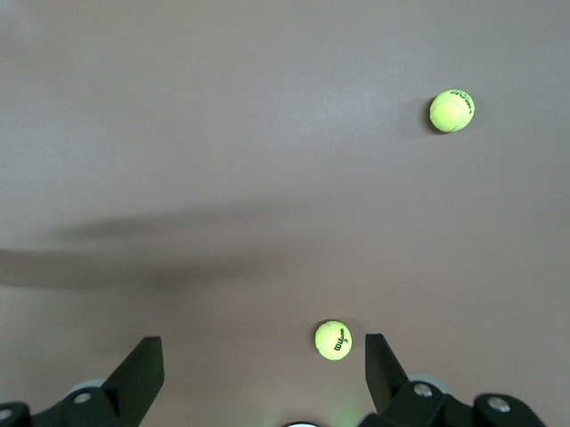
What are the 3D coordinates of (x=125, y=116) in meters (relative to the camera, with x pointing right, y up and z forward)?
(-0.283, 0.171, 0.598)

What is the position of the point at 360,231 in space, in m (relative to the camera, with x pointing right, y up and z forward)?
(0.134, -0.031, 0.633)

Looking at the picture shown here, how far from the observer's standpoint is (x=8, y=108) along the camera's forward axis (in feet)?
1.962

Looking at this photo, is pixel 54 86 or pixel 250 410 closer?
pixel 54 86

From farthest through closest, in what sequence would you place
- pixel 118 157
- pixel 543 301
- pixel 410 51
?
pixel 543 301, pixel 118 157, pixel 410 51

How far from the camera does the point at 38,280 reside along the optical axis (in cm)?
66.4

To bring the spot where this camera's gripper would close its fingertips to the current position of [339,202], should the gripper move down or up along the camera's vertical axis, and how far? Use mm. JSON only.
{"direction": "up", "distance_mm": 82}

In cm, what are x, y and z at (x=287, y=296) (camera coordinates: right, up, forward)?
(0.0, -15.7, 66.3)

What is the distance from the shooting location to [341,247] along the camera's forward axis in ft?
2.100

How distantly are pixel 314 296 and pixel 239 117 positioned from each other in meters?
0.358

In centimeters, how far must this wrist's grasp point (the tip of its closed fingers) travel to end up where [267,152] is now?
47.4

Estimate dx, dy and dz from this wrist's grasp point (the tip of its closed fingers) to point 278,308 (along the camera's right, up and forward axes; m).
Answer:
(-0.007, -0.121, 0.504)

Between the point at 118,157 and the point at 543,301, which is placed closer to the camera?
the point at 118,157

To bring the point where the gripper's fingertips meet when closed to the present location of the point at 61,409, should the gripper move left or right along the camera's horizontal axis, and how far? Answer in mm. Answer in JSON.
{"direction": "left", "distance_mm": 56}

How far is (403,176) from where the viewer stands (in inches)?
24.02

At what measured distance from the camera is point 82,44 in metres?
0.574

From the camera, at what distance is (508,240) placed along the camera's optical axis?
2.071ft

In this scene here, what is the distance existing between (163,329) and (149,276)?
0.375 ft

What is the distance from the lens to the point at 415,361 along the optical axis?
686 mm

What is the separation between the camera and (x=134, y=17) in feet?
1.849

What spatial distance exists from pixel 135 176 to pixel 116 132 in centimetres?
8.2

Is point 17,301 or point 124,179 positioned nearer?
point 124,179

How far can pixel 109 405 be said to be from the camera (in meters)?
0.105

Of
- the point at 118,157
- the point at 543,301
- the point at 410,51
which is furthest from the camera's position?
the point at 543,301

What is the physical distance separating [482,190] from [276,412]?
0.598 metres

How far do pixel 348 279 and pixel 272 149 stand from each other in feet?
0.923

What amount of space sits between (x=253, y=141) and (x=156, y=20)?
25.2 centimetres
